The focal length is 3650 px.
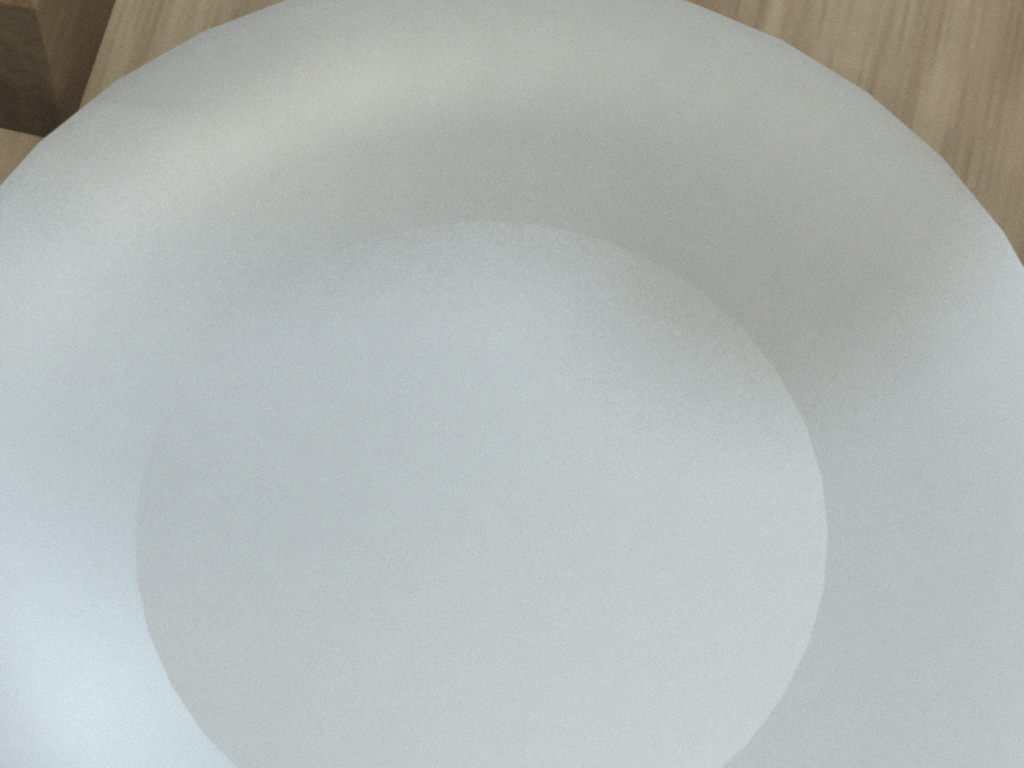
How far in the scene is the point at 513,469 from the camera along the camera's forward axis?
0.669 meters

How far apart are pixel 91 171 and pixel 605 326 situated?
10.0 centimetres

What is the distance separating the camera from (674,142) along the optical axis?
689 mm

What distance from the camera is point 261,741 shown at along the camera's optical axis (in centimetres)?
64.7

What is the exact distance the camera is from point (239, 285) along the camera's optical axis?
68.4cm

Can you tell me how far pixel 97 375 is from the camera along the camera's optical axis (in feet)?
2.205

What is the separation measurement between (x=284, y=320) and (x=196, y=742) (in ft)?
0.277

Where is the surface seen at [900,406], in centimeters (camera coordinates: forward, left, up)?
(66.7, -7.1, -0.4)

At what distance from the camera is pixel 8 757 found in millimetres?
635

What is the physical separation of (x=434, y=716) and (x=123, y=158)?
4.83 inches

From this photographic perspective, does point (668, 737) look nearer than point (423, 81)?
Yes

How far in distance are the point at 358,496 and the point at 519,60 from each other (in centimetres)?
9.1

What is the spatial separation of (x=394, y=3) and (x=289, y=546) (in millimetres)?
109

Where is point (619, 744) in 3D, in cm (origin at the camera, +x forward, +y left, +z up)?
(64.6, -1.9, -6.4)

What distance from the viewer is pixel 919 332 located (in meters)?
0.671

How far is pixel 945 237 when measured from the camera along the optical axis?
0.675 metres

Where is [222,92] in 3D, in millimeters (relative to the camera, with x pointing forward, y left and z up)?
(690, 55, 55)

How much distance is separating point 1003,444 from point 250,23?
163 mm

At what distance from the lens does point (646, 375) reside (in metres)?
0.677

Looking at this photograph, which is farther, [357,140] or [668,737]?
[357,140]
